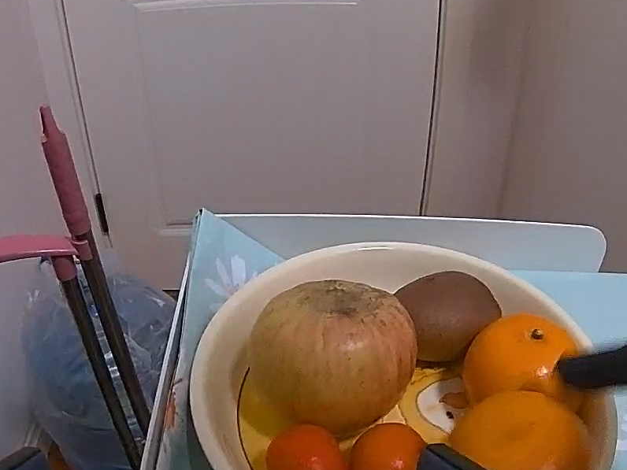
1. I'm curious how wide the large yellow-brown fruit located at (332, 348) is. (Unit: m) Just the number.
0.069
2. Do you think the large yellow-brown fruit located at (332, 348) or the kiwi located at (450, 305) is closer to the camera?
large yellow-brown fruit
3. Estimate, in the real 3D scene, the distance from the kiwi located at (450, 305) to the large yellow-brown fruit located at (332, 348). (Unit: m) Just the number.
0.093
